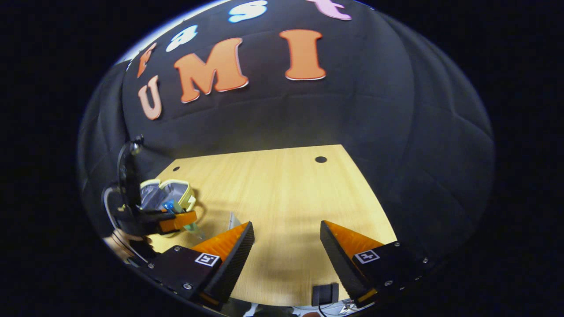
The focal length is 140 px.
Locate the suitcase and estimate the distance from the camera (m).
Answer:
(170, 194), 0.490 m

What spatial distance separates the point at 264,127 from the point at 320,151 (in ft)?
1.005

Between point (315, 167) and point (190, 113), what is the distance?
2.237 feet

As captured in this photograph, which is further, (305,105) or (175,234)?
(305,105)

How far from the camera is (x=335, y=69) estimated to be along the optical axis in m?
0.438

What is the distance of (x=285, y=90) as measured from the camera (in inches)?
20.50

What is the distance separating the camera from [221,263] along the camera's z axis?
6.9 cm

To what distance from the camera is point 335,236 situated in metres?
0.109

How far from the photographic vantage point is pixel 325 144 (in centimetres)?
71.4

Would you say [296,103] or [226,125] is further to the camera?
[226,125]

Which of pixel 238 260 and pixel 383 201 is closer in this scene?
pixel 238 260

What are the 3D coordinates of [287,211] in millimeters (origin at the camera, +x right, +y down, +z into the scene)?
(14, 165, 399)

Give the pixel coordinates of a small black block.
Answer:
[324, 294]

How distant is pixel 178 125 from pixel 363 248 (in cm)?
90.0

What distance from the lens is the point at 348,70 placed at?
1.413 feet

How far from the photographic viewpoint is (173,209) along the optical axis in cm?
20.8

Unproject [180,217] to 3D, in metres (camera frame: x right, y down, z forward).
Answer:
(-0.198, 0.122, 0.202)

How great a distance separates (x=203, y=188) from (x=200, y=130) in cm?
35.4

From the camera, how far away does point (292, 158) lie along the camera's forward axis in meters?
0.653
